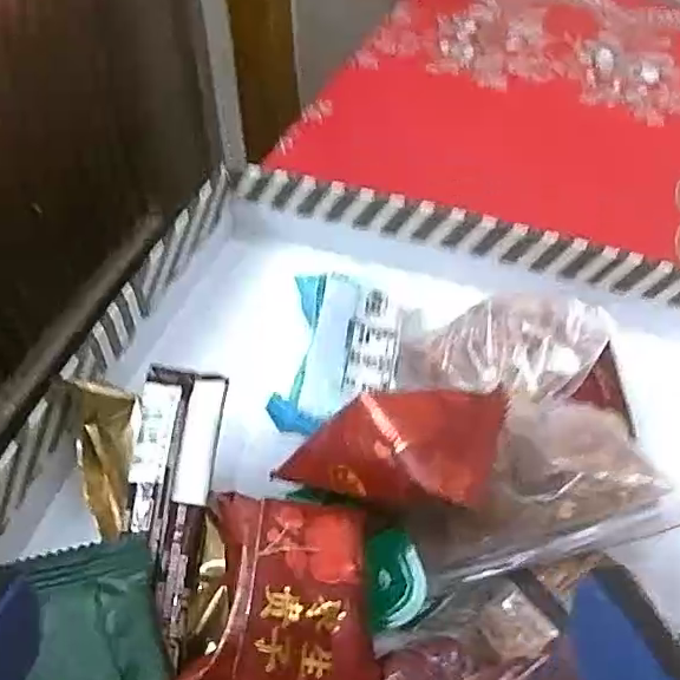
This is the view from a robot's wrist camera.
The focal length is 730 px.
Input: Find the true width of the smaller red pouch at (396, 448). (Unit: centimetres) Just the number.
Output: 3.0
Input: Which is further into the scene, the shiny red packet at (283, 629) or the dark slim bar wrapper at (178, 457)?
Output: dark slim bar wrapper
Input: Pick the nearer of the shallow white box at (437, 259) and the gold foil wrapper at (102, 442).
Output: gold foil wrapper
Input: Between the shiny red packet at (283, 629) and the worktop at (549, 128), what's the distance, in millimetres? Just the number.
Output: 338
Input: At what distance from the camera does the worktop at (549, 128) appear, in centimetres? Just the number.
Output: 39.1
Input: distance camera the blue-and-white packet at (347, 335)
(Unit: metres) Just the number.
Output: 0.254
